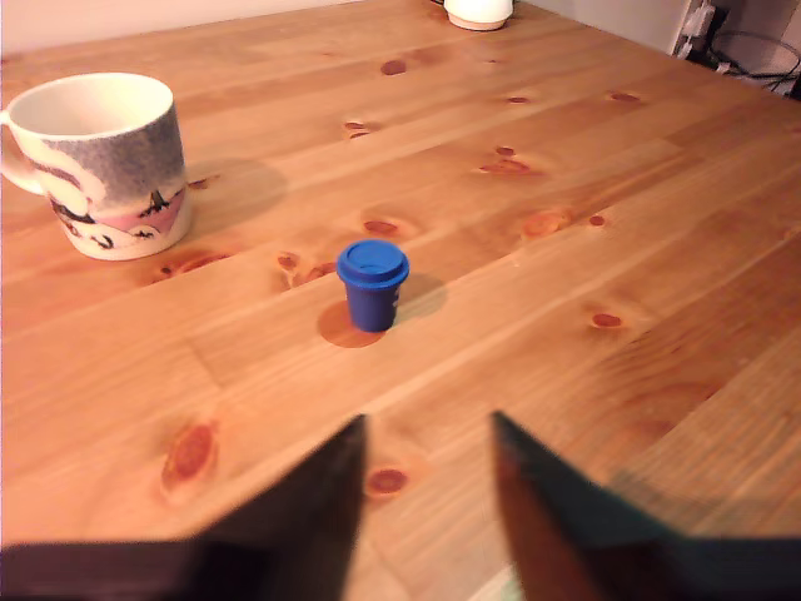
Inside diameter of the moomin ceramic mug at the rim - 0.078 m
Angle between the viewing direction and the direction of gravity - 48°
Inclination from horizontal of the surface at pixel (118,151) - 85°
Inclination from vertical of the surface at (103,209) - 3°
